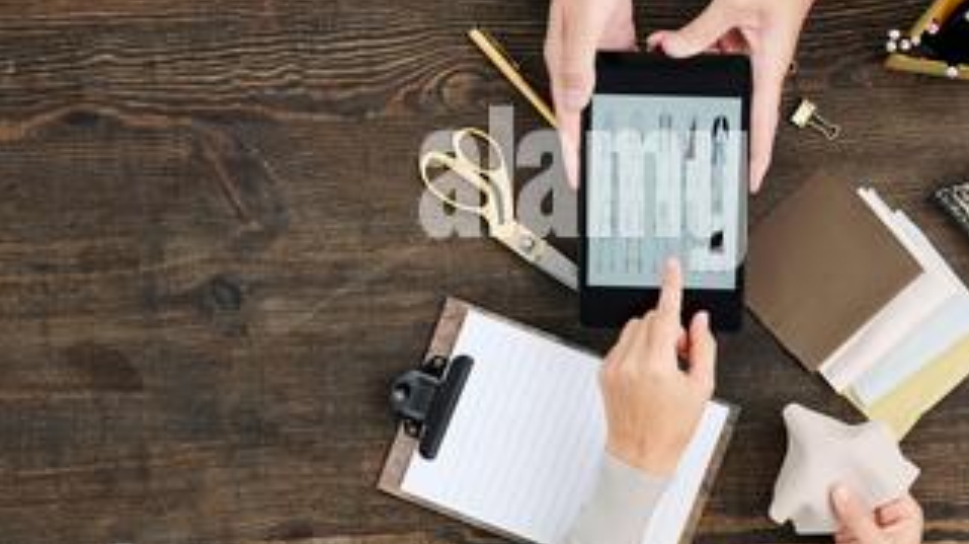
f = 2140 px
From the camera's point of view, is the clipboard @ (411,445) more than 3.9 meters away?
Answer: No
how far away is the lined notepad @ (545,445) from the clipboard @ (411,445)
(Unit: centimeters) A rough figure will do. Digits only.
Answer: 10
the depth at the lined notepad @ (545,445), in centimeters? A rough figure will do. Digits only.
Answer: 165
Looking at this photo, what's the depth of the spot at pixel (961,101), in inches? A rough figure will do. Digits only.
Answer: 64
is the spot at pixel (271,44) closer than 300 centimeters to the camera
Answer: Yes
